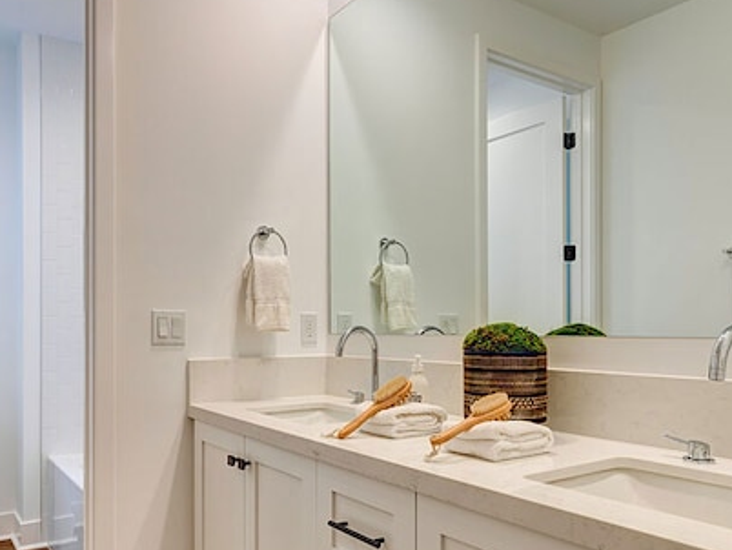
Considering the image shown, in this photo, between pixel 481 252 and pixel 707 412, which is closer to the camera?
pixel 707 412

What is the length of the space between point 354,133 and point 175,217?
2.38ft

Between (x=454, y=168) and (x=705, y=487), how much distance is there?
1139mm

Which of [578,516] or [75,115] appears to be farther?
[75,115]

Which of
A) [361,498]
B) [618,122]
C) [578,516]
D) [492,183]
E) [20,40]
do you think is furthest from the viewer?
[20,40]

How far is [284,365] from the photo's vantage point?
2.15m

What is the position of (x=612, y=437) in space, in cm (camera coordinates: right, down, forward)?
(55, 37, 146)

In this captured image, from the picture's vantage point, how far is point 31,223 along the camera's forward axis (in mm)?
3069

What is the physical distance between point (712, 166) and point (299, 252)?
50.5 inches

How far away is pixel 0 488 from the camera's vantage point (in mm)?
3075

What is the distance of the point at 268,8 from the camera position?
7.35 ft

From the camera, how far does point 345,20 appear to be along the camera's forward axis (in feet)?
7.64

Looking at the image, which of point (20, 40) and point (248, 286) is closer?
point (248, 286)

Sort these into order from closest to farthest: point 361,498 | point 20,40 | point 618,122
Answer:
1. point 361,498
2. point 618,122
3. point 20,40

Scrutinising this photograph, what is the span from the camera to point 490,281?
1.86 m

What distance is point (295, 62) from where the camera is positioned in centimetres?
229

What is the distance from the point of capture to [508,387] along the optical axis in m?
1.49

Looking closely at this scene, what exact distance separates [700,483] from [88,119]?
176 centimetres

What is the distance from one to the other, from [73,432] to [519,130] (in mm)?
2557

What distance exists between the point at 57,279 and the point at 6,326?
39 cm

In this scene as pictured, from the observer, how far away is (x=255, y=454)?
63.2 inches

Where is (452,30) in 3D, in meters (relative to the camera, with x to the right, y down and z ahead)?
(0.25, -0.73, 2.02)

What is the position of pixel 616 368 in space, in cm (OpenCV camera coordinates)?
(57, 22, 151)
